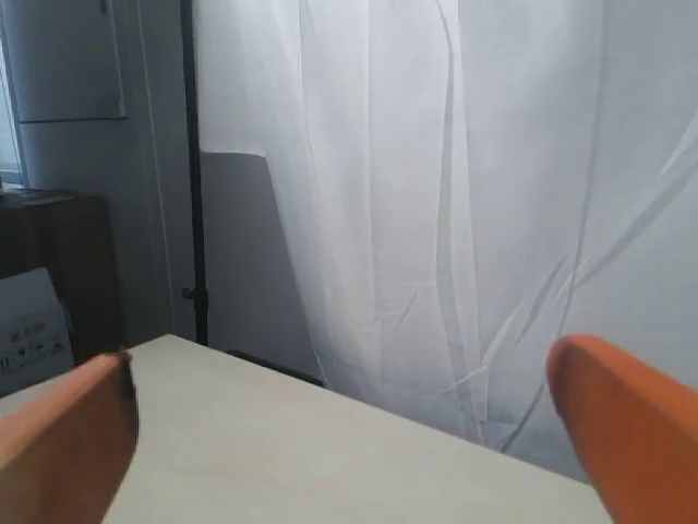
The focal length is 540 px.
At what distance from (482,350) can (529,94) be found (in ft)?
1.032

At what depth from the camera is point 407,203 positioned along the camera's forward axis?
27.56 inches

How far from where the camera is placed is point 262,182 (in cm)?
92.4

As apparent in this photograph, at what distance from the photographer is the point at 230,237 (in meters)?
1.010

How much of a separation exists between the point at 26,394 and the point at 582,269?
0.774 metres

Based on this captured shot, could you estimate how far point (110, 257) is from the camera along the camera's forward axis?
1.922 meters

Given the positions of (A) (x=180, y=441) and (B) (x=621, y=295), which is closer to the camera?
(B) (x=621, y=295)

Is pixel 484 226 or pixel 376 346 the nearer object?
pixel 484 226

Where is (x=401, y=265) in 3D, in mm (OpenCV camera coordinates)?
(74, 36, 728)

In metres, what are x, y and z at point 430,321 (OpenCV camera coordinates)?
(0.110, 0.110, 0.719)

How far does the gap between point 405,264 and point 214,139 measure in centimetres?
44.6

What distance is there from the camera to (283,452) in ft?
2.053

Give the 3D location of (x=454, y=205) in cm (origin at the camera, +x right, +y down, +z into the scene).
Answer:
(13.0, -4.1, 65.7)

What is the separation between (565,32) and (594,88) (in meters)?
0.064

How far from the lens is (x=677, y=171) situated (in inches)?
19.92

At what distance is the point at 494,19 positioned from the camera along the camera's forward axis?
0.582m

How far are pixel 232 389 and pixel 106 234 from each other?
1326mm

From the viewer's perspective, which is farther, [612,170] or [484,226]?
[484,226]

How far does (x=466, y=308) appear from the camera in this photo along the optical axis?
0.682 m

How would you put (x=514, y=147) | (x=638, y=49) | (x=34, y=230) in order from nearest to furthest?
(x=638, y=49) → (x=514, y=147) → (x=34, y=230)

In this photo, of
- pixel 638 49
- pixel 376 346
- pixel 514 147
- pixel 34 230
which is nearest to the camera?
pixel 638 49

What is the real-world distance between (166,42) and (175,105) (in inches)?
6.58

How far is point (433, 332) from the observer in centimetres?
71.9
